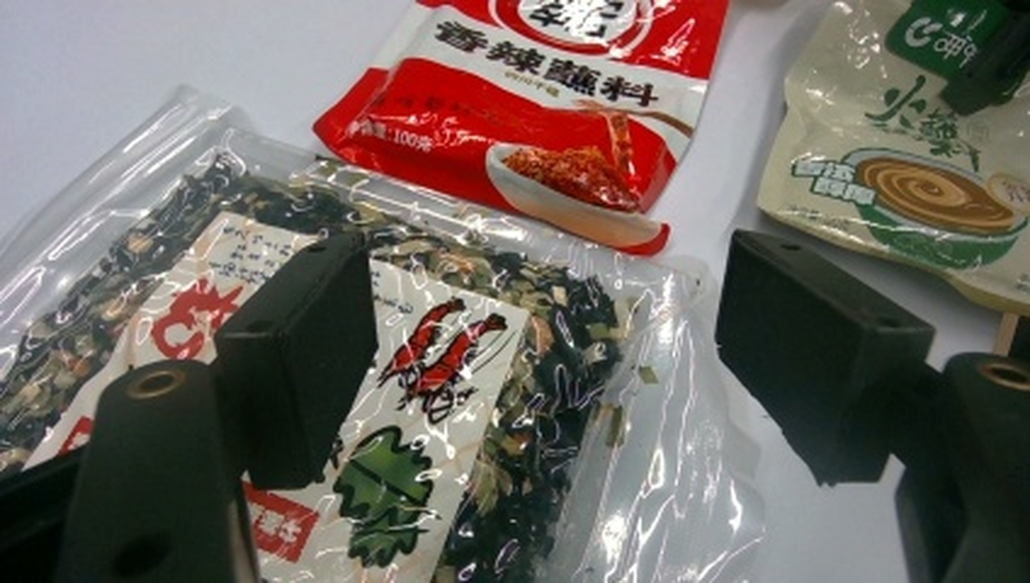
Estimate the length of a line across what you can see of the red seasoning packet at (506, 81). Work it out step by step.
Actual span ≈ 15.2 cm
Endpoints: (382, 49), (690, 130)
Span in the image = √((690 − 382)² + (130 − 49)²) = 318 px
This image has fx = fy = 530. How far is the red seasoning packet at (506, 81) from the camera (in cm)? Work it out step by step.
Depth = focal length × actual span / span in the image = 530 × 15.2 / 318 = 25.3 cm
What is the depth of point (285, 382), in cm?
7.4
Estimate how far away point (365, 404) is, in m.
0.159
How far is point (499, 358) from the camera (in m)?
0.171
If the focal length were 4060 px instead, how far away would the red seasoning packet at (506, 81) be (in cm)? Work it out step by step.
Depth = focal length × actual span / span in the image = 4060 × 15.2 / 318 = 194.1 cm
